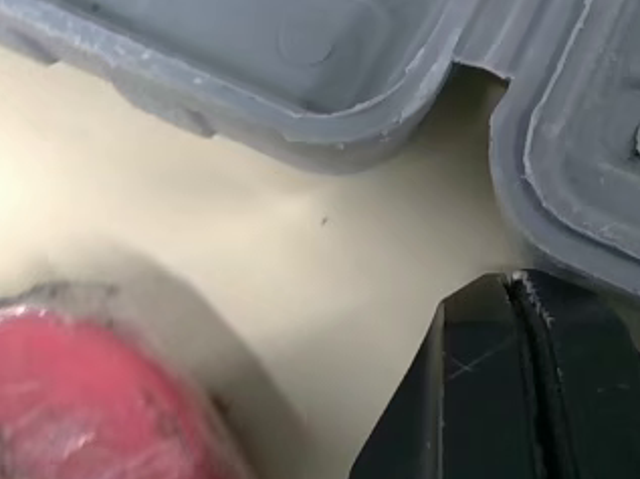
the spot at (105,312) camera range	111 millimeters
the spot at (497,136) camera range	93 millimeters
est. distance the spot at (326,41) to the spot at (497,136)	34 millimeters
the spot at (396,114) depth	97 millimeters
sensor-to-spot at (330,271) distance	108 millimeters
